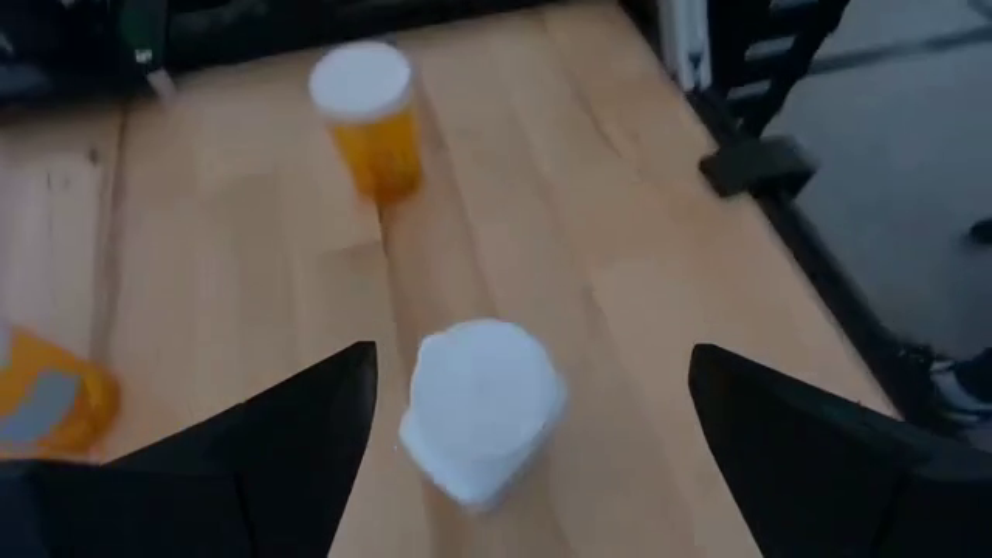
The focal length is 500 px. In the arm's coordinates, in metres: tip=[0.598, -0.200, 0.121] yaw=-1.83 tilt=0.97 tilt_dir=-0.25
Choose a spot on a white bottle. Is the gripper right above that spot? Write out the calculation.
White bottle: at (487, 388)
Where the gripper would land: (541, 409)
Error right in the image: about -0.014 m
Error up in the image: about 0.006 m
Image right, in the arm's axes = (cos(yaw), sin(yaw)) = (cos(-1.83), sin(-1.83)) = (-0.256, -0.967)
Image up, in the arm's axes = (-sin(yaw), cos(yaw)) = (0.967, -0.256)
Move = error right * image right + error up * image up = -0.014 * (-0.256, -0.967) + 0.006 * (0.967, -0.256) = (0.009, 0.012) m
Target = tip + move = (0.598, -0.200) + (0.009, 0.012) = (0.607, -0.188) m
Distance to move = sqrt(0.009^2 + 0.012^2) = 0.015 m
Lined up (within 0.02 m)? 0.015 < 0.02, so yes
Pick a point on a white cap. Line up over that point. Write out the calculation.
White cap: at (363, 72)
Where the gripper would land: (541, 409)
Error right in the image: about -0.070 m
Error up in the image: about 0.156 m
Image right, in the arm's axes = (cos(yaw), sin(yaw)) = (cos(-1.83), sin(-1.83)) = (-0.256, -0.967)
Image up, in the arm's axes = (-sin(yaw), cos(yaw)) = (0.967, -0.256)
Move = error right * image right + error up * image up = -0.070 * (-0.256, -0.967) + 0.156 * (0.967, -0.256) = (0.169, 0.028) m
Target = tip + move = (0.598, -0.200) + (0.169, 0.028) = (0.767, -0.172) m
Distance to move = sqrt(0.169^2 + 0.028^2) = 0.171 m
Lined up before moving (within 0.02 m)? 0.171 >= 0.02, so no
